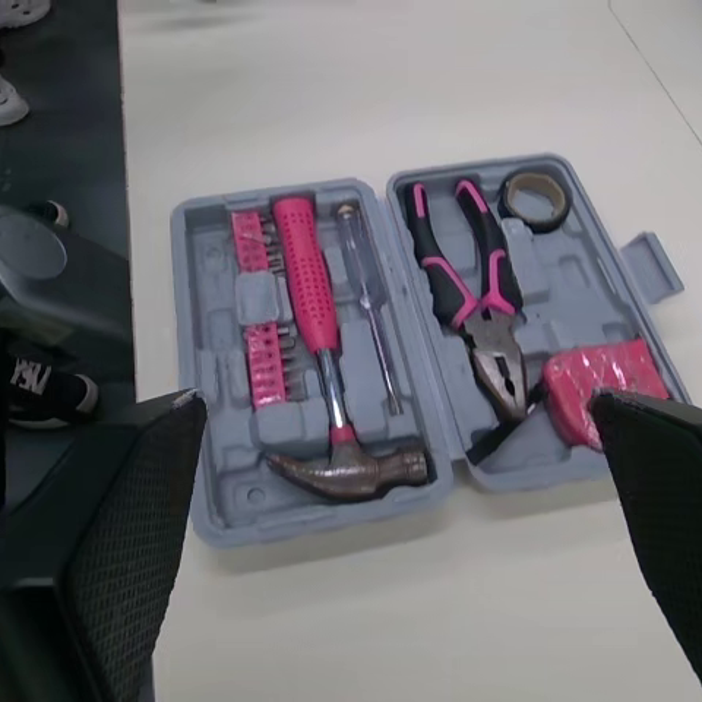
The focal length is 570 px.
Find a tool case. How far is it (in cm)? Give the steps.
Position in the image: (588, 293)
Edge pixels: (179, 376), (648, 317)
Size in the image = sqrt((648 - 179)**2 + (376 - 317)**2) = 473 px
Real size ~ 24.9 cm
Depth = focal length * real size / size in the image = 570 * 24.9 / 473 = 30.0 cm
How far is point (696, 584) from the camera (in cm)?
7.3
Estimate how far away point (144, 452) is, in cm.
7.4
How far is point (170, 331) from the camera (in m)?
0.313
